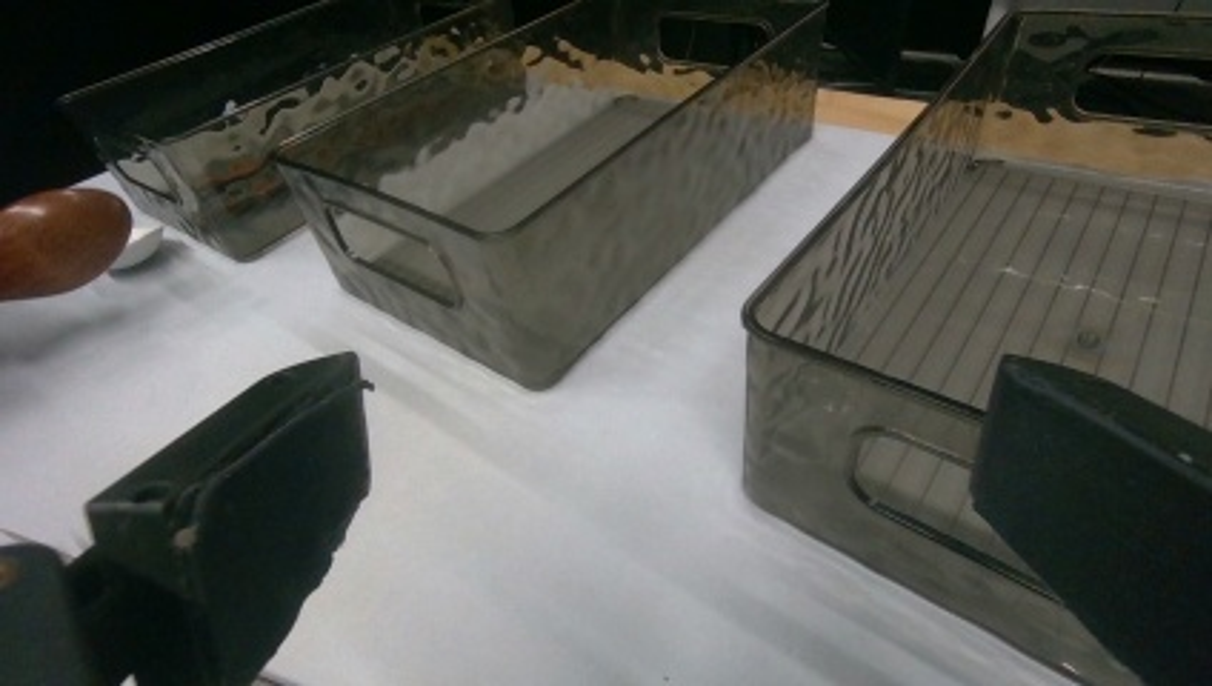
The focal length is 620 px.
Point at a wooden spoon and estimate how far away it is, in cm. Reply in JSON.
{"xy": [64, 227], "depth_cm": 28.1}
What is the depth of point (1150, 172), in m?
0.298
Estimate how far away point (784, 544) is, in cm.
19.1
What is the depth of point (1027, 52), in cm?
29.5
